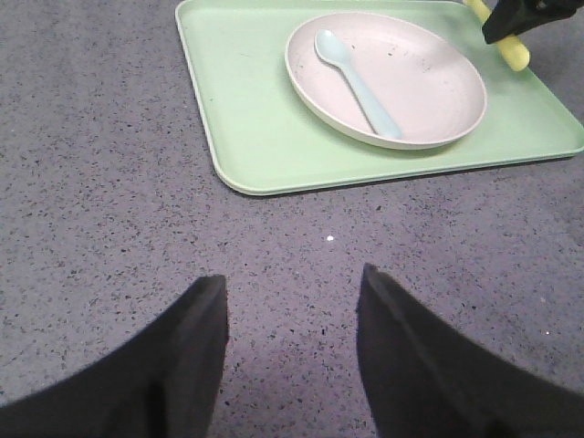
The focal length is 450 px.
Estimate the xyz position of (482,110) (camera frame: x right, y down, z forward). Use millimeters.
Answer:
(174, -81, 414)

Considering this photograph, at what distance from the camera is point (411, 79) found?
0.47m

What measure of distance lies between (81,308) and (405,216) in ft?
0.79

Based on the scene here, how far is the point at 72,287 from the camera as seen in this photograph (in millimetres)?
278

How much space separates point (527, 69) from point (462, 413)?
0.54 meters

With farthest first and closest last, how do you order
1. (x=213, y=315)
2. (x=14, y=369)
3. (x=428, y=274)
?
(x=428, y=274) > (x=14, y=369) > (x=213, y=315)

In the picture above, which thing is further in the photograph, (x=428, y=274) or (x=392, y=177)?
(x=392, y=177)

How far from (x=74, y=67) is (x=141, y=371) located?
395mm

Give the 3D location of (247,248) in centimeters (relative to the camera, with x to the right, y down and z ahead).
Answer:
(-3.2, 3.5, 31.7)

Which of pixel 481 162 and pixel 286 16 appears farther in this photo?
pixel 286 16

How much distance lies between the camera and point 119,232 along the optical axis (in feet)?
1.01

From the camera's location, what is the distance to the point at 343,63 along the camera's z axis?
0.45 metres

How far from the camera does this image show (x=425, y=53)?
0.48m

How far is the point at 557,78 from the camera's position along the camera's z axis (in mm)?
532

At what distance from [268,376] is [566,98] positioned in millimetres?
458

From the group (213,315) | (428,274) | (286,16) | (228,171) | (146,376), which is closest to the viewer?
(146,376)

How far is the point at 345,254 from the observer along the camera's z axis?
1.078 ft

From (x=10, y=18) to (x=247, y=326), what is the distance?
0.37m

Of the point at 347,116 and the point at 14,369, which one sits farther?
the point at 347,116

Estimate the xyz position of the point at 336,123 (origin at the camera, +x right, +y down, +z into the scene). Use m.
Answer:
(0.037, -0.063, 0.376)

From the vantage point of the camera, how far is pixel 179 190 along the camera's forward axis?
1.107ft

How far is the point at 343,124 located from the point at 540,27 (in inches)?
15.97

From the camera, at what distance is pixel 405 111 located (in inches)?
16.99
